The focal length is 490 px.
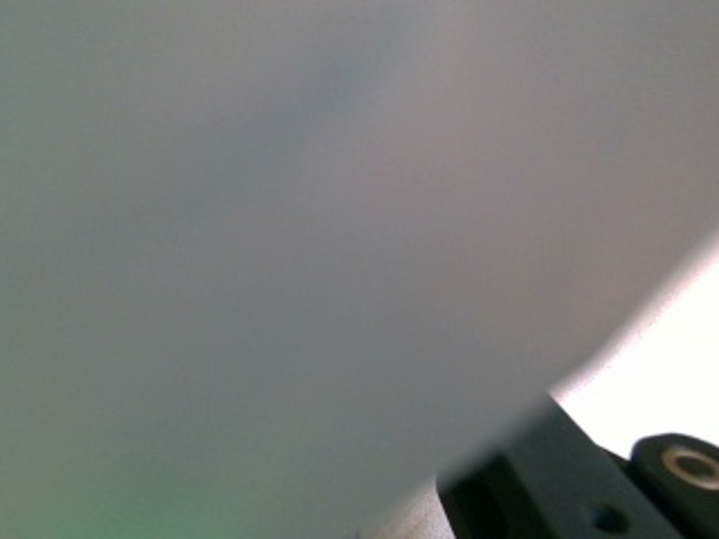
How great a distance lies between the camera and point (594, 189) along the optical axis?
15.0 centimetres

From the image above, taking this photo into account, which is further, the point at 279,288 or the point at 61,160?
the point at 61,160

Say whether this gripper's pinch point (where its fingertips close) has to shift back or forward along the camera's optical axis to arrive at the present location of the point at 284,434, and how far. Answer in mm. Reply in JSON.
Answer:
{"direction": "back", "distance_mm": 20}

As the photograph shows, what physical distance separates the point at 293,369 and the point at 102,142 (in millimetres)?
106

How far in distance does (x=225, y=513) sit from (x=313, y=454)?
18mm

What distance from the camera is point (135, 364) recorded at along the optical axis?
0.10 metres

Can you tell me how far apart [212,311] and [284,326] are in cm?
1.8

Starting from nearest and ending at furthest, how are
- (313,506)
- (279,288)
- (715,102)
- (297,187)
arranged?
1. (313,506)
2. (279,288)
3. (297,187)
4. (715,102)

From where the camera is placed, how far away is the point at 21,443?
0.295 feet

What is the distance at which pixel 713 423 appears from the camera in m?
0.12

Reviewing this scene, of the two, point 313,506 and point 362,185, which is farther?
point 362,185

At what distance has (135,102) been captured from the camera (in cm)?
16.2

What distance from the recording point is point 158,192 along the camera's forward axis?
14.1 cm

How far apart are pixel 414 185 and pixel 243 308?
0.215ft

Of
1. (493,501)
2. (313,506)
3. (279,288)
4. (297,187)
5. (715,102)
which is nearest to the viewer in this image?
(493,501)

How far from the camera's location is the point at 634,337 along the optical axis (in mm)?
111

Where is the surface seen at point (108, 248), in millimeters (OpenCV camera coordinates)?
(-67, -6, 126)

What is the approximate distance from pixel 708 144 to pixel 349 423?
0.517ft

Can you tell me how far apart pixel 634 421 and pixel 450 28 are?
0.490 ft

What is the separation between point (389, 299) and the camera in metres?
0.12

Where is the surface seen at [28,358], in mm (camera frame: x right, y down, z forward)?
(-73, 20, 103)

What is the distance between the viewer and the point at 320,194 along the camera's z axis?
0.14 m

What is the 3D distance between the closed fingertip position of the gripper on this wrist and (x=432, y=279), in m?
0.02

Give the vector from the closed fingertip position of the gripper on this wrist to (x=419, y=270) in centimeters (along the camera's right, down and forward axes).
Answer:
(1.0, -0.6, 1.2)

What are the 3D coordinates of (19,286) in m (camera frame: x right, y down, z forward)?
(-0.085, 0.004, 0.116)

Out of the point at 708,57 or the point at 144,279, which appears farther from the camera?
the point at 708,57

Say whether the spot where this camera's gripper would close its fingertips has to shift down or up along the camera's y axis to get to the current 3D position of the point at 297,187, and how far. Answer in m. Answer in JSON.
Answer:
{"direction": "up", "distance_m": 0.031}
